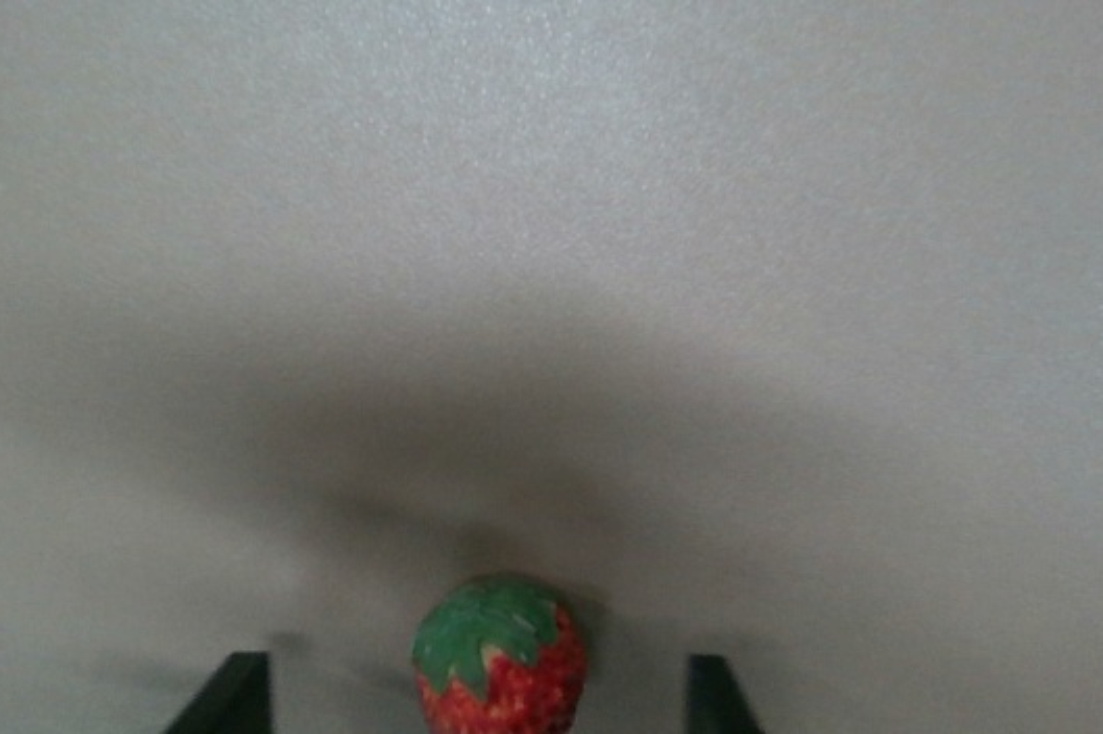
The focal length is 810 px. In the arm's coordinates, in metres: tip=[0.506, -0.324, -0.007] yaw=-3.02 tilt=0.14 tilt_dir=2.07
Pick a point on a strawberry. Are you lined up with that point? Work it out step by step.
Strawberry: at (497, 653)
Spot straight below the gripper: (479, 681)
Gap right in the image ≈ 0.004 m
Gap up in the image ≈ 0.023 m
Image right, in the arm's axes = (cos(yaw), sin(yaw)) = (cos(-3.02), sin(-3.02)) = (-0.993, -0.121)
Image up, in the arm's axes = (-sin(yaw), cos(yaw)) = (0.121, -0.993)
Move = gap right * image right + gap up * image up = 0.004 * (-0.993, -0.121) + 0.023 * (0.121, -0.993) = (-0.001, -0.023) m
Goal = tip + move = (0.506, -0.324) + (-0.001, -0.023) = (0.505, -0.347) m
Distance to move = sqrt((-0.001)^2 + (-0.023)^2) = 0.023 m
Lined up (within 0.02 m)? 0.023 >= 0.02, so no
